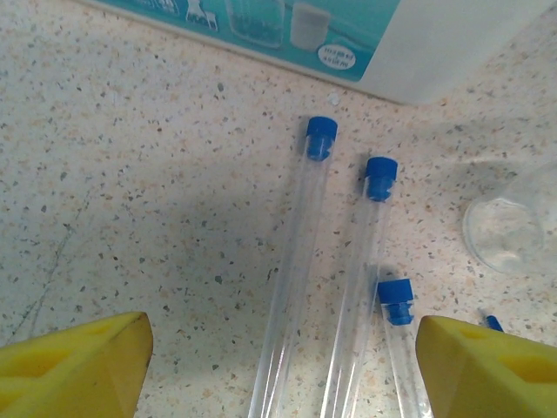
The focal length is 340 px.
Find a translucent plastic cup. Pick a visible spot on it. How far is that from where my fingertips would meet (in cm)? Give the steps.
Where the fingertips would meet: pixel (283, 333), depth ≈ 9.3 cm
Translucent plastic cup: pixel (509, 226), depth ≈ 17.8 cm
Ahead = object depth - fingertip depth = 17.8 - 9.3 = 8.5 cm
Right of the fingertips ≈ 12.1 cm
Down from the fingertips ≈ -2.5 cm
Distance = √(ahead² + right² + down²) = √(8.5² + 12.1² + (-2.5)²) = 15.0 cm
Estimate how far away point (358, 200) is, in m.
0.178
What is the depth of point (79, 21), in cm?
19.4
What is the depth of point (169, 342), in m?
0.158
